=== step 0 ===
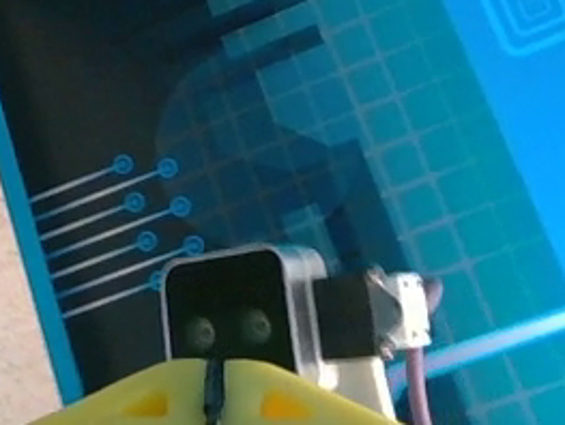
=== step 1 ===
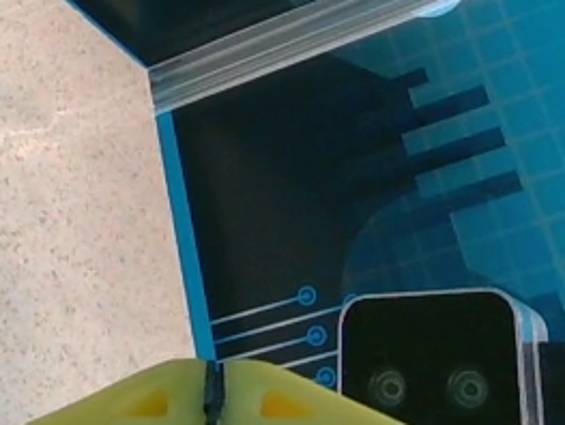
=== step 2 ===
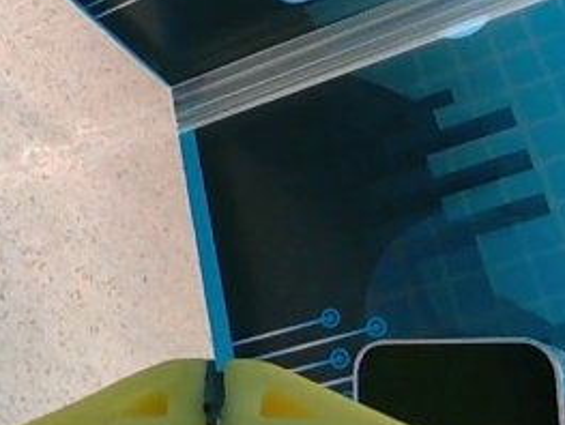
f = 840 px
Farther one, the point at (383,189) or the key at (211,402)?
the point at (383,189)

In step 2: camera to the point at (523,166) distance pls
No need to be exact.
76 centimetres

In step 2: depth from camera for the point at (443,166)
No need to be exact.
79 centimetres

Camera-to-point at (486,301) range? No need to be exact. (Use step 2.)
74 centimetres

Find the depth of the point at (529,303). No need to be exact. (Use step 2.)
73 centimetres

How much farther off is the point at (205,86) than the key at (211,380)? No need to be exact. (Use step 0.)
67 centimetres

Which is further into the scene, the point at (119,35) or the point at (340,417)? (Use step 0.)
the point at (119,35)

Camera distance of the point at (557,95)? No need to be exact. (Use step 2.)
77 centimetres

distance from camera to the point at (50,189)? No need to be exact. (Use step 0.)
77 centimetres

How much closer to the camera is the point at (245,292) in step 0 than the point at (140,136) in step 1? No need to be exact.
53 centimetres

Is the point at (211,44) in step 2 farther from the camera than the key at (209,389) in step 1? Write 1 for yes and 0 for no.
1

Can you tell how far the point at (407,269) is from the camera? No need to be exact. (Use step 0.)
71 centimetres

